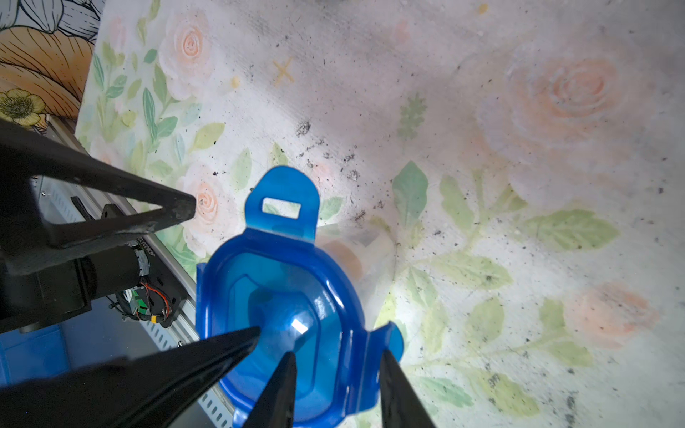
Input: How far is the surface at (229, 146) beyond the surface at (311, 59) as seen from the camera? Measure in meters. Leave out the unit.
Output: 0.048
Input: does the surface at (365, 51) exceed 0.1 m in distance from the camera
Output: Yes.
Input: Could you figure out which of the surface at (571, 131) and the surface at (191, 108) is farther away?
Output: surface at (191, 108)
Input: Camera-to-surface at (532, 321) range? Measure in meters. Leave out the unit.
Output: 0.195
